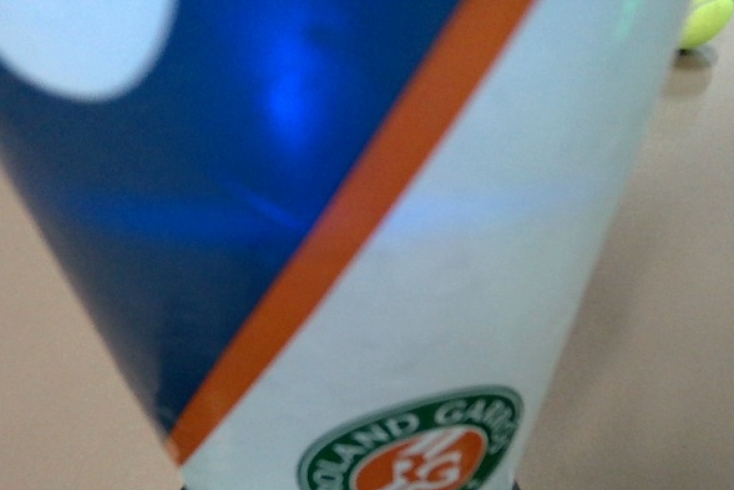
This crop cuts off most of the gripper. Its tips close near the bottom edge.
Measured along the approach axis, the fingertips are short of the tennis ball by 24 cm.
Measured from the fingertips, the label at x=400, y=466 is 10 cm away.
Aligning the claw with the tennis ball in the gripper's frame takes 26 cm to the right and 26 cm up.
